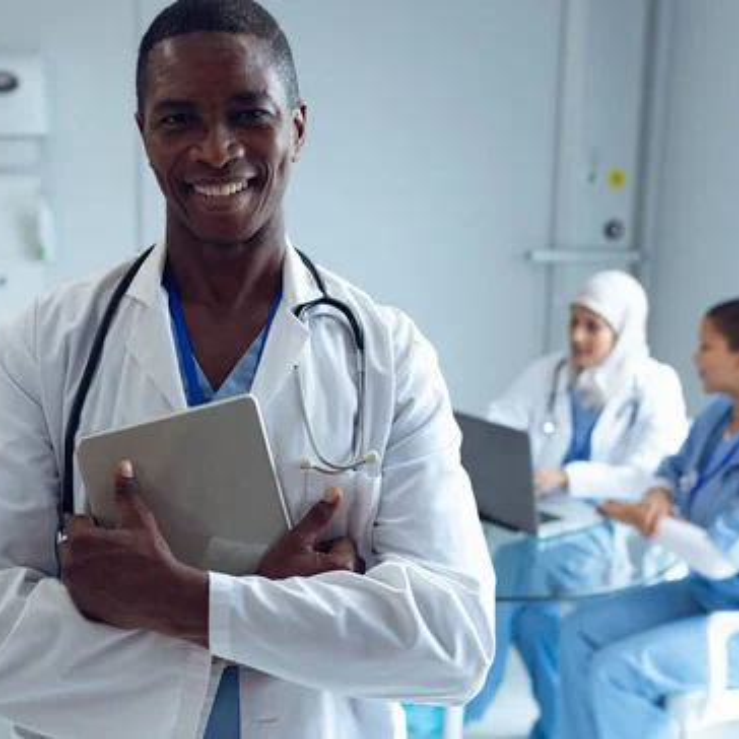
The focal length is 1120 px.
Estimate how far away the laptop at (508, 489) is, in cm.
232.8
